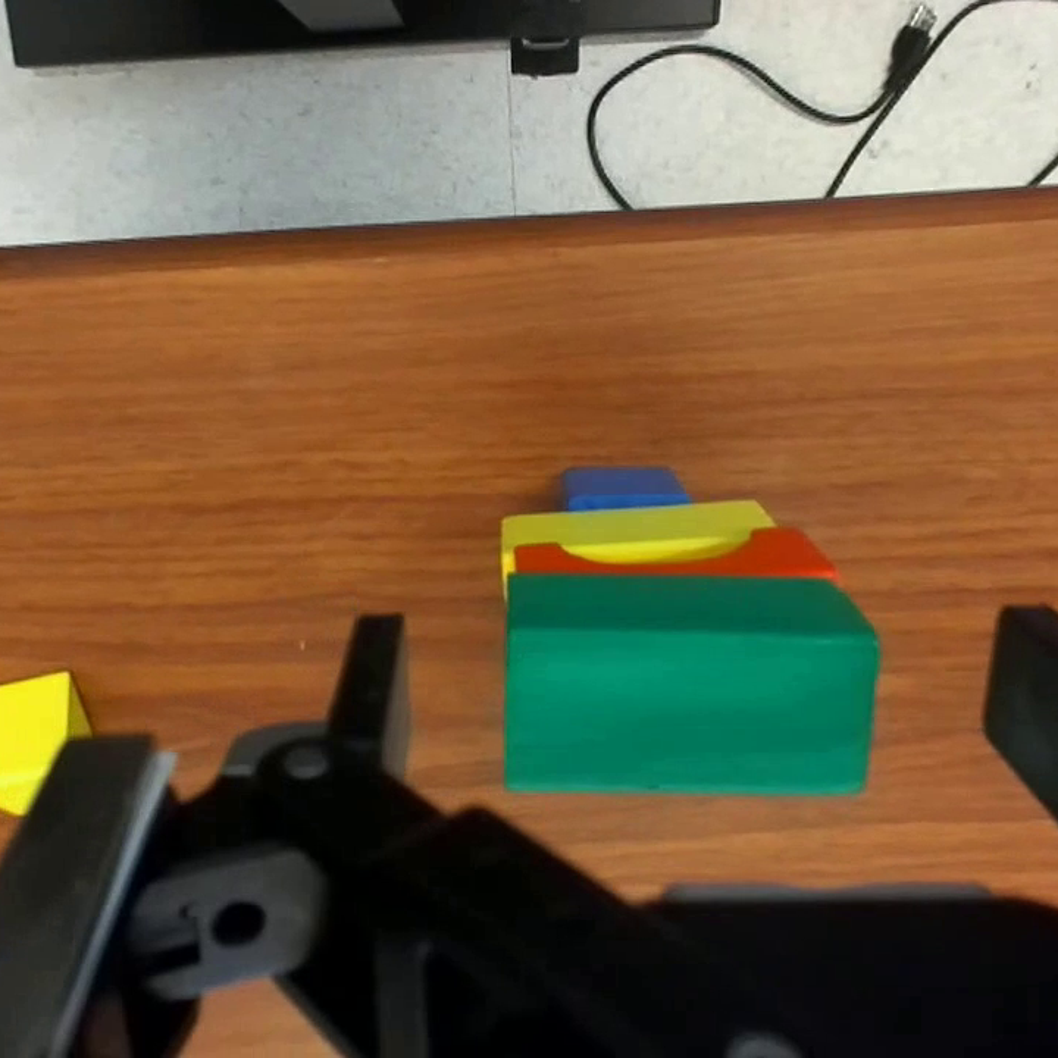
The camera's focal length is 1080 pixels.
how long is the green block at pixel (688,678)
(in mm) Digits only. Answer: 62
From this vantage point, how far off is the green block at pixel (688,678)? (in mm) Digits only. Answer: 182
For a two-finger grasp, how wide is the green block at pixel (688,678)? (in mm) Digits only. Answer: 38
